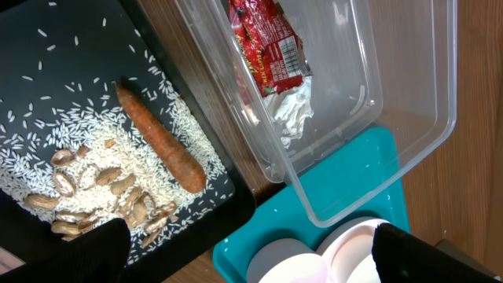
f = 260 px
**Question:** How far is the fingertip position from the black tray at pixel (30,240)?
A) 77 millimetres
B) 137 millimetres
C) 245 millimetres
**Answer:** C

**Question:** If we only count the gripper's forward direction, how far is the carrot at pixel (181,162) from the fingertips?
A) 83 millimetres
B) 140 millimetres
C) 49 millimetres
**Answer:** B

**Question:** What is the lateral distance, with direction, from the gripper tips to the carrot?
A) right: 68 millimetres
B) left: 68 millimetres
**Answer:** B

